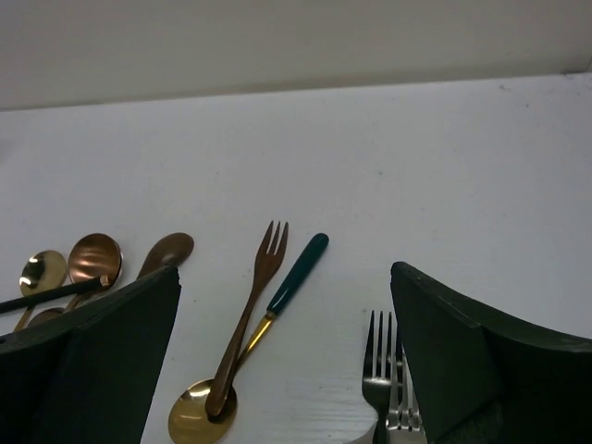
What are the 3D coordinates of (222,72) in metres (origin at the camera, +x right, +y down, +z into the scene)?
(-0.103, -0.208, 0.499)

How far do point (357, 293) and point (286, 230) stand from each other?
87 millimetres

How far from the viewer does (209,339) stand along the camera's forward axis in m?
0.272

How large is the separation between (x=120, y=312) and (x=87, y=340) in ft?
0.050

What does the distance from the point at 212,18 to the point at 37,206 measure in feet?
0.979

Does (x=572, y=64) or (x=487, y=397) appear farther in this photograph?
(x=572, y=64)

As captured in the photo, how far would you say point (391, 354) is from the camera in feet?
0.806

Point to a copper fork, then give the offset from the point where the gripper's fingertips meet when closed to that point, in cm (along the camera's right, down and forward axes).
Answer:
[251, 310], offset (-3.1, 4.6, 13.1)

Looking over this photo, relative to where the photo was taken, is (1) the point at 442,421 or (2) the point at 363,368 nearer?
(1) the point at 442,421

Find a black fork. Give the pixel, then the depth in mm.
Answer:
(378, 371), 239 mm

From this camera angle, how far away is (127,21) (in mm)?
452

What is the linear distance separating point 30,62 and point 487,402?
655mm

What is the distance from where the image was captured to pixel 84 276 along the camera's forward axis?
312 mm

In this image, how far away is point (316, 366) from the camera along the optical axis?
24.9 centimetres

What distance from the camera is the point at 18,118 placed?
0.538 metres

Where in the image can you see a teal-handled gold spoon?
(296, 272)

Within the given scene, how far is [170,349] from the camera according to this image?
0.271m

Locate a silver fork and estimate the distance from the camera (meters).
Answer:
(402, 411), 0.220 meters

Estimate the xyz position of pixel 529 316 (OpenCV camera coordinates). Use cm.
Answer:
(16.2, 6.4, 25.2)

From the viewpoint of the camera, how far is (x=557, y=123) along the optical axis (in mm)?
384

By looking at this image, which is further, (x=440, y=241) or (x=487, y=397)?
(x=440, y=241)
